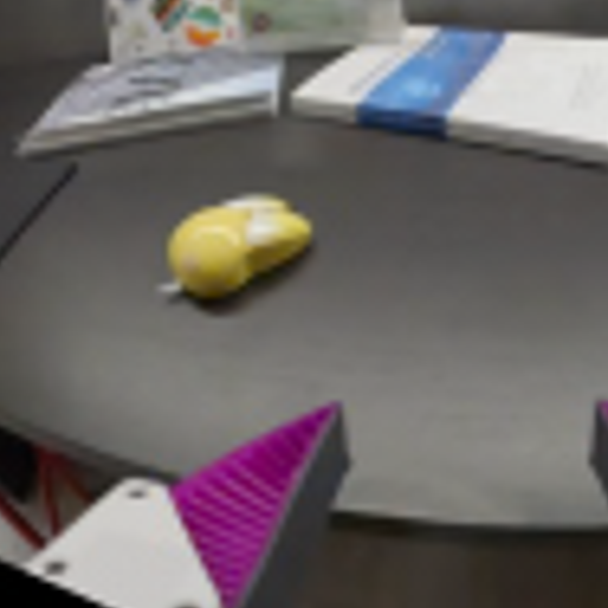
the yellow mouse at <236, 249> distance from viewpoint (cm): 34.1
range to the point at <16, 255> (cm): 42.2
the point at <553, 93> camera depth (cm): 44.3
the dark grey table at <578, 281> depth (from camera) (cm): 31.0
